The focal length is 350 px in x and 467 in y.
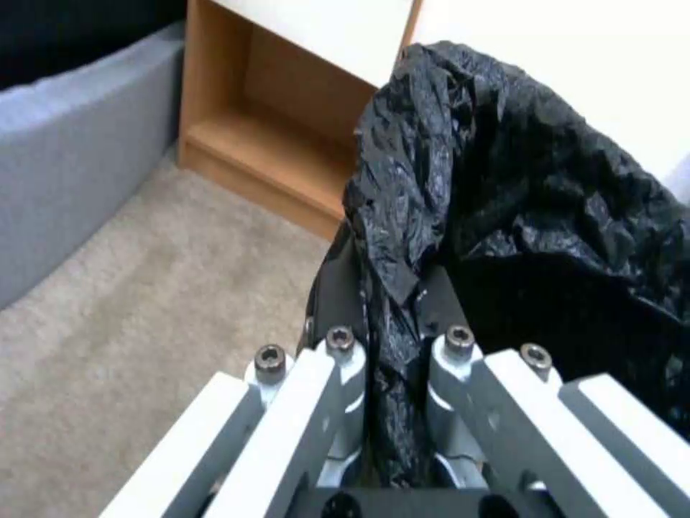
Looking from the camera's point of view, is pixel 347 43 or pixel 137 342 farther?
pixel 347 43

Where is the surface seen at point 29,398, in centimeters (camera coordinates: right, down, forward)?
(-35.6, 11.9, 39.4)

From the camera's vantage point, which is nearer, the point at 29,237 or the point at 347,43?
the point at 29,237

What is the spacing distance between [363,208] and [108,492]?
0.41 meters

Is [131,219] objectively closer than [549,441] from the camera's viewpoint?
No

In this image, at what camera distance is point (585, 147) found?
0.520ft

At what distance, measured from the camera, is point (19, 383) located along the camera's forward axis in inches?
15.74

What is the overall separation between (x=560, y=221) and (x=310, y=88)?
0.88 meters

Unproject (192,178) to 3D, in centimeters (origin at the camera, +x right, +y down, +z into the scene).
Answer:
(-32.9, -13.0, 76.0)

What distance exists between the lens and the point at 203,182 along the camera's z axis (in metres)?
0.76

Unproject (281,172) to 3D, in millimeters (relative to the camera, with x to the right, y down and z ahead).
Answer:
(-138, -142, 774)

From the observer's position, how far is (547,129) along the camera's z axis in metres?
0.15

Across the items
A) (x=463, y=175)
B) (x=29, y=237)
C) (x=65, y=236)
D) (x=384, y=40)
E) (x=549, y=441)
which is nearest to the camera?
(x=549, y=441)

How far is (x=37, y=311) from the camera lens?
1.501 feet

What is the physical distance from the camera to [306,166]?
0.83 metres

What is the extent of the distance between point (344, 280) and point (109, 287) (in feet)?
1.76

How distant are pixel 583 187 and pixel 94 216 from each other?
64.5 centimetres

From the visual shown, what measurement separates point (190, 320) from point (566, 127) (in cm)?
51.8

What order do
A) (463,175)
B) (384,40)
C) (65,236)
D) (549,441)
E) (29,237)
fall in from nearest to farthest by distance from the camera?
(549,441)
(463,175)
(29,237)
(65,236)
(384,40)

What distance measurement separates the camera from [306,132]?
0.96 metres

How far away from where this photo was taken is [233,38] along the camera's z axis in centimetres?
82.1

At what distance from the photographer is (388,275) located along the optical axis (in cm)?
10.2

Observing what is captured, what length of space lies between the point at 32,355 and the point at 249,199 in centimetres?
43.7
